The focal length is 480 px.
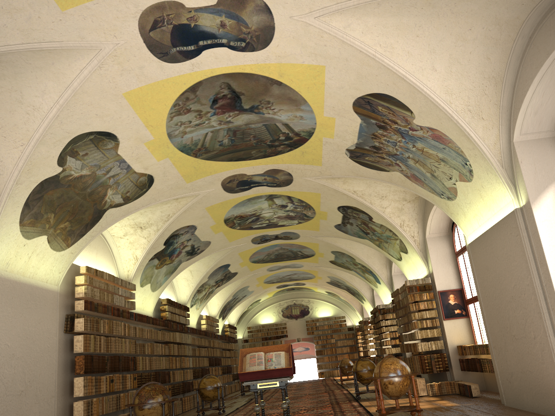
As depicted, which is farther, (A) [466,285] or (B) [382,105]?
(A) [466,285]

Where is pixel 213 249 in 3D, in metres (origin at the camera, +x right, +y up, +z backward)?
(-2.96, -1.48, -22.35)

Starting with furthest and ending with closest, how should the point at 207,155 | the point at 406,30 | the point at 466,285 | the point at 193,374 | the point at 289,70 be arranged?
the point at 193,374, the point at 466,285, the point at 207,155, the point at 289,70, the point at 406,30

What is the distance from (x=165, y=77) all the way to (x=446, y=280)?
11708mm

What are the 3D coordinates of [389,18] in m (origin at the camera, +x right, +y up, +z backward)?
(1.95, 3.45, -8.34)

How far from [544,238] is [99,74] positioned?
8.96 m

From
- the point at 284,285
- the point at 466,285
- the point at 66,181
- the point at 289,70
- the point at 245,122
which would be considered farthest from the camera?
the point at 284,285

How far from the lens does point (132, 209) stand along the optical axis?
47.6 ft

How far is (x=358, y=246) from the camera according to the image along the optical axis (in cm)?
2402

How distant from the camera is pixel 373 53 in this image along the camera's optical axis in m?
9.01

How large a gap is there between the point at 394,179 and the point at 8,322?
10429 millimetres

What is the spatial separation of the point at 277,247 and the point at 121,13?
18749 mm

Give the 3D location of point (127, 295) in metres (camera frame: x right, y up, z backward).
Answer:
(-5.16, -2.68, -16.55)

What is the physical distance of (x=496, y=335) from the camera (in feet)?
37.6

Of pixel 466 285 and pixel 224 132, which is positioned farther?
pixel 466 285

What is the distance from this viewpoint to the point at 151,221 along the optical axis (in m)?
16.8

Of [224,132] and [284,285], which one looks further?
[284,285]

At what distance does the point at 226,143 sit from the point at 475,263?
7295 mm

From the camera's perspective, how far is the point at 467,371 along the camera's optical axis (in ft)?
49.5

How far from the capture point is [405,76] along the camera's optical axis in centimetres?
931

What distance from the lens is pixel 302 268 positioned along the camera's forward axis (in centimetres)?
3200

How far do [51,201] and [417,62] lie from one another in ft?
28.6

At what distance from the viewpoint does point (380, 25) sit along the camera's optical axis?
8.49 metres
